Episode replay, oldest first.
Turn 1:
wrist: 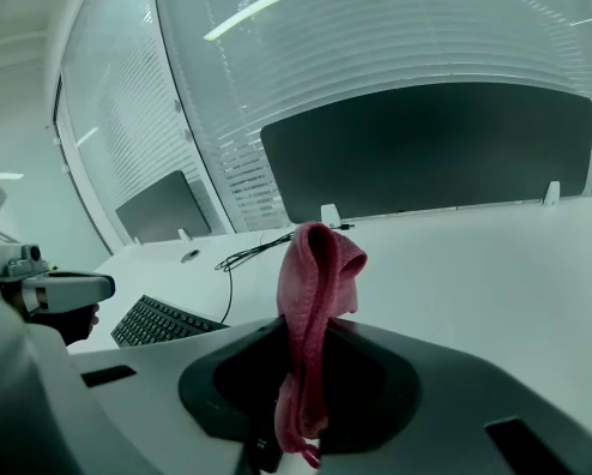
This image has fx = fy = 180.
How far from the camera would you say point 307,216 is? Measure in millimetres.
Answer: about 427 mm
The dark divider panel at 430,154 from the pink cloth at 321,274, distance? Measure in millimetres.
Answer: about 330 mm
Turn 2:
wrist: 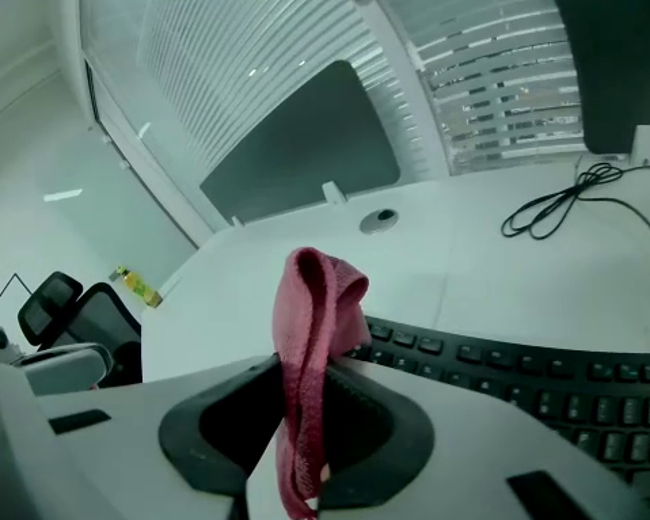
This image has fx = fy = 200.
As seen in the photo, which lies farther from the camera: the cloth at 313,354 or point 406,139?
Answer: point 406,139
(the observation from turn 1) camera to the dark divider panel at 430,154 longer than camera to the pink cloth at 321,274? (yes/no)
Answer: yes
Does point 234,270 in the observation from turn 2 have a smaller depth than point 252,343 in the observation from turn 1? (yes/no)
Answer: no
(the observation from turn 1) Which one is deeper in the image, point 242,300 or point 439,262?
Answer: point 242,300
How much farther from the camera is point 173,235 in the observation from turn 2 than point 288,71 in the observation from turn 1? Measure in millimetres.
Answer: 1414 mm
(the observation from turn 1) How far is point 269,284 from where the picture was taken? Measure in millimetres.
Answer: about 314 mm
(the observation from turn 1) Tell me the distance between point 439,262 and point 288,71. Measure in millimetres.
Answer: about 459 mm
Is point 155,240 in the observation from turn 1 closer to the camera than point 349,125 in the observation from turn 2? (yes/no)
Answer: no
